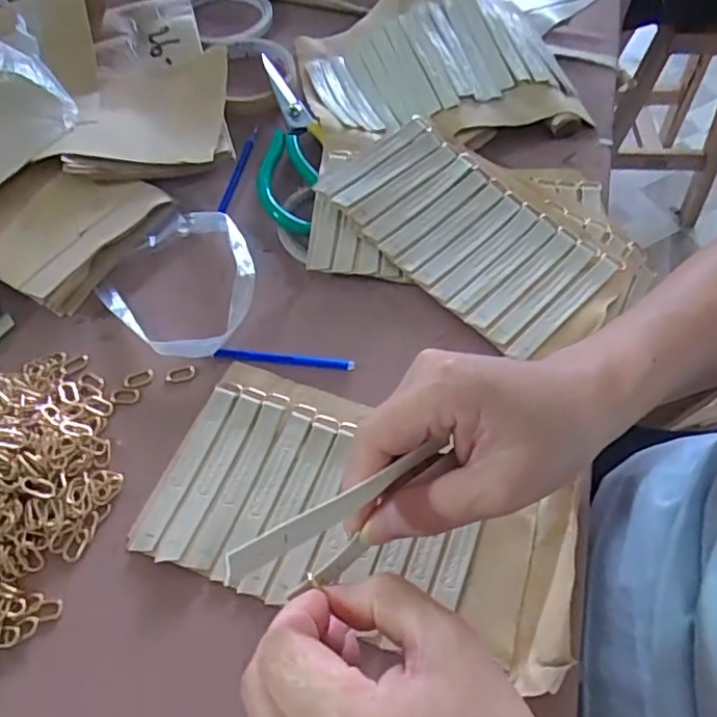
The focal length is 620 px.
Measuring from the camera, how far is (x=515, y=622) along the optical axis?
12.17 inches

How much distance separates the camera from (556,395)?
250 mm

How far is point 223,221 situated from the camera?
43.5 cm

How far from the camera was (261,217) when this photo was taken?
45.1cm

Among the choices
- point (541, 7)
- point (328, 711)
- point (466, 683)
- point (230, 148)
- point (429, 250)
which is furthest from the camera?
point (541, 7)

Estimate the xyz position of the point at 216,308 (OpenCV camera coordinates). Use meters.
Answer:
(-0.092, -0.033, 0.401)

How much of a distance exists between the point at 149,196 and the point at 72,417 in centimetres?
17.5

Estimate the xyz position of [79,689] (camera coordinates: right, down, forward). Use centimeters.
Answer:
(-13.5, 16.0, 29.8)

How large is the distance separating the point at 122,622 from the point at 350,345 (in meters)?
0.20

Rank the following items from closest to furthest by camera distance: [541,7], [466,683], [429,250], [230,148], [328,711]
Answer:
[328,711] → [466,683] → [429,250] → [230,148] → [541,7]

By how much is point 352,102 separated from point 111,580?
39.3cm

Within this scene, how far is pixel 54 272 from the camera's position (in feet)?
1.36

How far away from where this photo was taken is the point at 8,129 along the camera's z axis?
474 mm

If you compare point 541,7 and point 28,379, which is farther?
point 541,7

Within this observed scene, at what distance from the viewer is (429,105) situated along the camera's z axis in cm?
47.3

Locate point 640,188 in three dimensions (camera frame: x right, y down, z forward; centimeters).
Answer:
(63.7, -38.3, 139.1)

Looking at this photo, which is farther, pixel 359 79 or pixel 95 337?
pixel 359 79

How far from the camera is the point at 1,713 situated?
29.1 centimetres

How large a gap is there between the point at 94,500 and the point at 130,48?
15.95 inches

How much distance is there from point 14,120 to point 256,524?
1.236 ft

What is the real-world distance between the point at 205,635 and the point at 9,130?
40.2 centimetres

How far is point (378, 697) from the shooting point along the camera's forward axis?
0.18 m

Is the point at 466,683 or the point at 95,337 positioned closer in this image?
the point at 466,683
